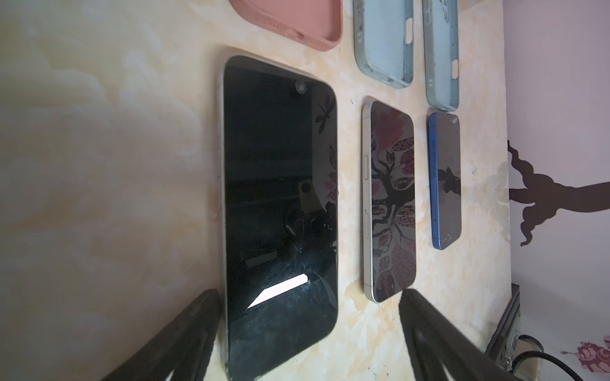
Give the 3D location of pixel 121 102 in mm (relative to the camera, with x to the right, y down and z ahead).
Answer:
(-68, -28, 78)

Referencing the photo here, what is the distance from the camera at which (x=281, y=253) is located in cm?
11.4

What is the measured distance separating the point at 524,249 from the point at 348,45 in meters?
0.71

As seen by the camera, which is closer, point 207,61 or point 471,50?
point 207,61

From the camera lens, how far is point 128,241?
7.9 cm

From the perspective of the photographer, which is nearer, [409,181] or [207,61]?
[207,61]

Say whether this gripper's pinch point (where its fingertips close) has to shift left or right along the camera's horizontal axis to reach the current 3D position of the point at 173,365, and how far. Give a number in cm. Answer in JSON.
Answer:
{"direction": "left", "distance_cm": 4.2}

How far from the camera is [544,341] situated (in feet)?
1.74

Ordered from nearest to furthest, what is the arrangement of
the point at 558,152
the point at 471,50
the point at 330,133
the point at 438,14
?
the point at 330,133
the point at 438,14
the point at 471,50
the point at 558,152

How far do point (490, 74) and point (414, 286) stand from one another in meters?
0.44

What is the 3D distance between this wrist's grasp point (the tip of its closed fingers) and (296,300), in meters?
0.03

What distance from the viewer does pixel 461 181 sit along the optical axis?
31.1cm

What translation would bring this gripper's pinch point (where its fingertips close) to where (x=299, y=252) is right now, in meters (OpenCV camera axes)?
(-0.005, -0.013, 0.025)

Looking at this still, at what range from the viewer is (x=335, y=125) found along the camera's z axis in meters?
0.14

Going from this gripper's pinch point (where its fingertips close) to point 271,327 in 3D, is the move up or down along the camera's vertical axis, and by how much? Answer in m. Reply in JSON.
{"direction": "down", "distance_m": 0.020}

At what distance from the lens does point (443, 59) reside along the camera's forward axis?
259mm

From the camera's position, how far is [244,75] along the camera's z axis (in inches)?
3.99

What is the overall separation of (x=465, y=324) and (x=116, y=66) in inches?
17.79

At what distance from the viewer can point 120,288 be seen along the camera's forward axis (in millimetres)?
78

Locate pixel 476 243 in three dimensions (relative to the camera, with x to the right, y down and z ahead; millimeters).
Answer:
(279, 95, 351)

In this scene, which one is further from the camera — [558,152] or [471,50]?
[558,152]

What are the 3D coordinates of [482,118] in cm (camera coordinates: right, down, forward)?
(31.5, -10.7, 38.3)

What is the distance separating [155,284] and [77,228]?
0.104 ft

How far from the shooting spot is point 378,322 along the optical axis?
17.9 cm

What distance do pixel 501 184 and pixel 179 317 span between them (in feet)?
2.00

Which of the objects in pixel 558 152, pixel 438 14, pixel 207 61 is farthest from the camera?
pixel 558 152

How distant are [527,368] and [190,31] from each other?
71.8cm
